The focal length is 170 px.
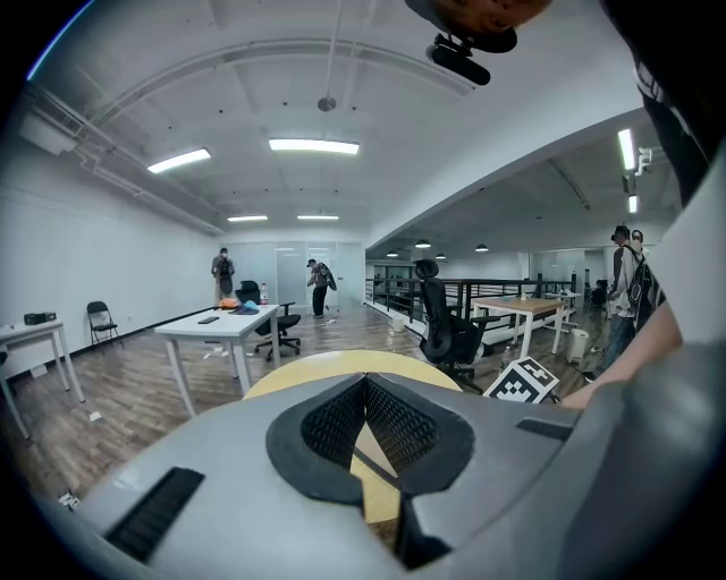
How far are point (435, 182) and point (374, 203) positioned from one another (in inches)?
123.75

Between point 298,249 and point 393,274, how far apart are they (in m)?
3.579

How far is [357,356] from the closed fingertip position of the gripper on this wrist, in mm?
615

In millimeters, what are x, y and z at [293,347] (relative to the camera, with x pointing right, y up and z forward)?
(-996, -796, 2189)

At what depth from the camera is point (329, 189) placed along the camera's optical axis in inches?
181.61

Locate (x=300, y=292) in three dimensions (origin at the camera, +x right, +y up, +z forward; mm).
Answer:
(-2270, -116, 5708)

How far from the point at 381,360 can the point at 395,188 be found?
4141 mm

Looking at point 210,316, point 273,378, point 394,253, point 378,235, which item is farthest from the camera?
point 394,253

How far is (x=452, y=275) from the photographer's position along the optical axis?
7154mm

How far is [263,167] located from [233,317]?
13.207ft

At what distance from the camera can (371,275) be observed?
6351 millimetres

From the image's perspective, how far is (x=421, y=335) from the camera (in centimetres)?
288.4

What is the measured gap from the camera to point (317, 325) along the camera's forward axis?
3616 millimetres

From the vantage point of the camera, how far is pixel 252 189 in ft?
13.377

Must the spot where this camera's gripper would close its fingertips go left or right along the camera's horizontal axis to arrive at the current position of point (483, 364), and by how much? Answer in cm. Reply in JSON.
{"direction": "right", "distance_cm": 144.4}

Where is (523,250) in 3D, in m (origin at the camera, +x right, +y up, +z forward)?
(5.959, 1.464, 5.050)

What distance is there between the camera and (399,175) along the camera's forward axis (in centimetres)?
343.2

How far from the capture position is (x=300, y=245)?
5.623 metres

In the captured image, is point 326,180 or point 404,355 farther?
point 326,180

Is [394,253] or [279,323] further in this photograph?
[394,253]

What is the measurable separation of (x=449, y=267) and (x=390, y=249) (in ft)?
9.651

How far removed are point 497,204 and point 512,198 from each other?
1.797 ft

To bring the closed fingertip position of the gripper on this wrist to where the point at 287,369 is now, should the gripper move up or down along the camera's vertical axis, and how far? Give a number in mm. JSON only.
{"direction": "down", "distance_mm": 232}

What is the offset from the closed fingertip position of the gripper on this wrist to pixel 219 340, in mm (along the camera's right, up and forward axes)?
(-805, -225, 639)

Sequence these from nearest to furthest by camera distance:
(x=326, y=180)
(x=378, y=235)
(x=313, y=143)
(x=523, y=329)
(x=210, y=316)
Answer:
(x=210, y=316)
(x=313, y=143)
(x=523, y=329)
(x=326, y=180)
(x=378, y=235)

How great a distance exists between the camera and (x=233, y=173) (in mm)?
3129

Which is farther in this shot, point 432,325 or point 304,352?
point 304,352
